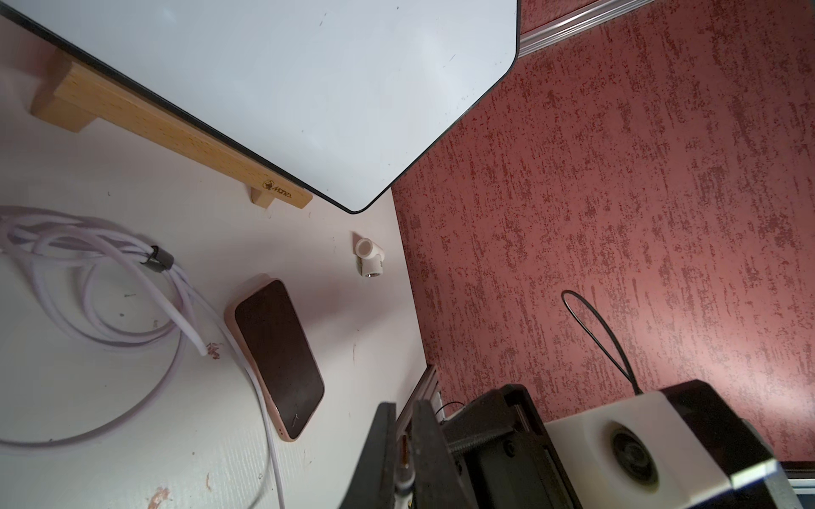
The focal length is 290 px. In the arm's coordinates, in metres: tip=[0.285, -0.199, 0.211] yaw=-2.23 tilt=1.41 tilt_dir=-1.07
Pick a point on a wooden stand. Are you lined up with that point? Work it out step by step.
Wooden stand: at (77, 96)
Going straight down, the gripper lands at: (63, 443)
Error right in the picture ≈ -0.097 m (measured in the arm's xy plane; from this camera angle, the point appears right of the landing spot)
Error up in the picture ≈ 0.137 m
Picture right, in the arm's axes = (cos(yaw), sin(yaw)) = (cos(-2.23), sin(-2.23)) = (-0.612, -0.790)
Picture up, in the arm's axes = (-sin(yaw), cos(yaw)) = (0.790, -0.612)
Move = error right * picture right + error up * picture up = -0.097 * (-0.612, -0.790) + 0.137 * (0.790, -0.612) = (0.168, -0.007) m
New position = tip + move = (0.285, -0.199) + (0.168, -0.007) = (0.453, -0.206) m
Length of the move = sqrt(0.168^2 + (-0.007)^2) = 0.168 m
Lined up (within 0.02 m)? 0.168 >= 0.02, so no
